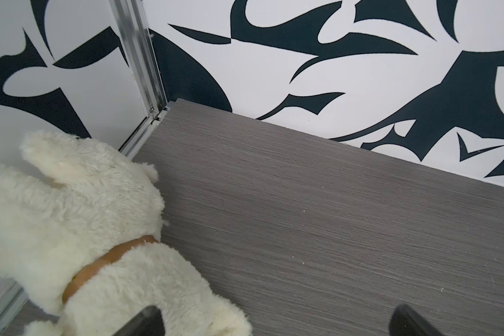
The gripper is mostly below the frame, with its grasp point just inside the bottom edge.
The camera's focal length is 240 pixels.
- What advance is still needed to bring the fingertips level with the white plush toy at pixel (57,224)?
[A] 10cm
[B] 5cm
- A
- Which way should I jog the tool to line it up with the white plush toy at pixel (57,224), left or right?
[A] left
[B] right
- A
